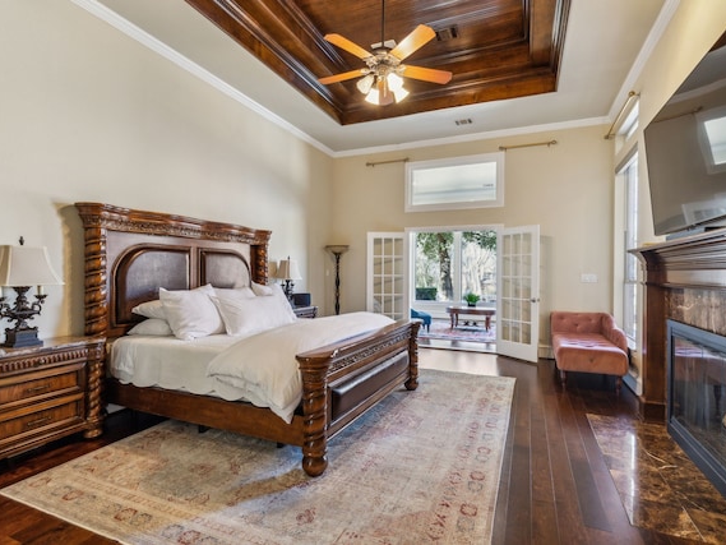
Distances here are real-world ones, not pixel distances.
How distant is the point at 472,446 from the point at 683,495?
46.6 inches

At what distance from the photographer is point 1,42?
2.72m

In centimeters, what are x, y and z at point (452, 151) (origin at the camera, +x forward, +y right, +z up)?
(622, 148, 200)

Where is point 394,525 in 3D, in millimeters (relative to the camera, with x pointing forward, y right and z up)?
(1860, 159, -1239)

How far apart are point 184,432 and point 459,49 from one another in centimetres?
482

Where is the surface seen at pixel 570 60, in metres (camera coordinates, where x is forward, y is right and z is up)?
(3.91, 2.18, 2.22)

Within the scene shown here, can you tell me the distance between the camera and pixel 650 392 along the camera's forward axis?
316 cm

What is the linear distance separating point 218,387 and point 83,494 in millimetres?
845

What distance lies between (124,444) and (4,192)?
1964 millimetres

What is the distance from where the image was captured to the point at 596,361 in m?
4.00

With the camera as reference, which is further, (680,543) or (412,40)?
(412,40)

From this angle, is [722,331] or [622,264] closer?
[722,331]

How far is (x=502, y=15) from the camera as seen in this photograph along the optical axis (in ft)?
12.5

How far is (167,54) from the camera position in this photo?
3847 mm

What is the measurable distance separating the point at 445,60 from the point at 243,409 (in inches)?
174

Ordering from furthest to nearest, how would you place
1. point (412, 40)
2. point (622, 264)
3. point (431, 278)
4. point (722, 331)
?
point (431, 278) → point (622, 264) → point (412, 40) → point (722, 331)

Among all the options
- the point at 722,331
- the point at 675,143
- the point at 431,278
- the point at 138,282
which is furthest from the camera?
the point at 431,278

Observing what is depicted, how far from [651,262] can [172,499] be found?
378cm

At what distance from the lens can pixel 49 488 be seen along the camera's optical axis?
7.21 ft

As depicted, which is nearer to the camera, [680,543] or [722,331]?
[680,543]

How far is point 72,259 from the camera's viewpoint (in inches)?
123

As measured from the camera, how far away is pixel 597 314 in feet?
16.8

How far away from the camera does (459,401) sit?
11.9ft
